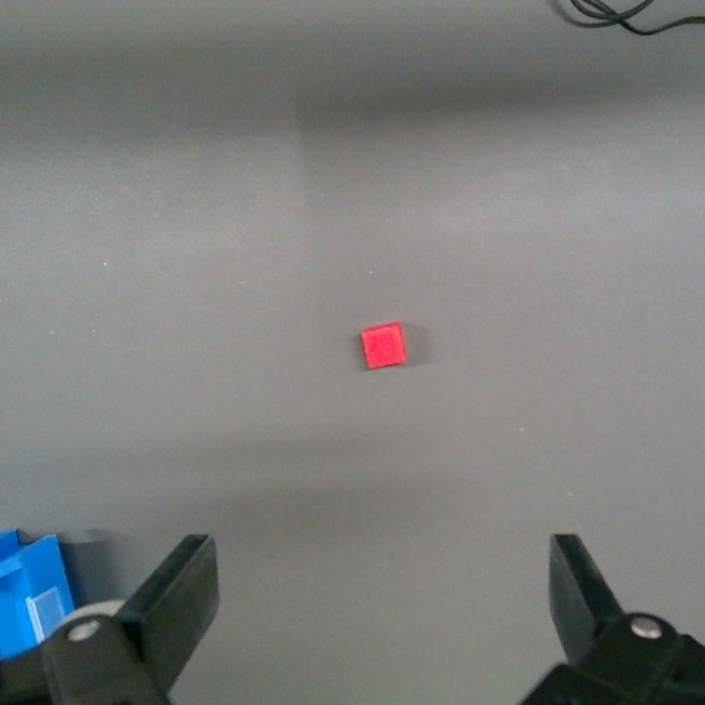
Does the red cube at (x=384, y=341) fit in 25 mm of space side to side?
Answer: no
